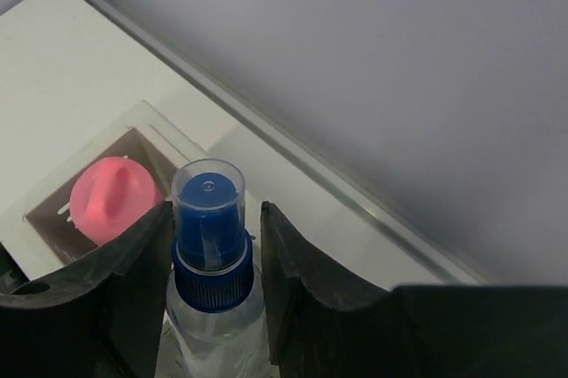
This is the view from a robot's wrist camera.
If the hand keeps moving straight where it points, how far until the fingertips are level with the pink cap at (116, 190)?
About 3.1 centimetres.
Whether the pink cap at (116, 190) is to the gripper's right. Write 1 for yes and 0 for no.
0
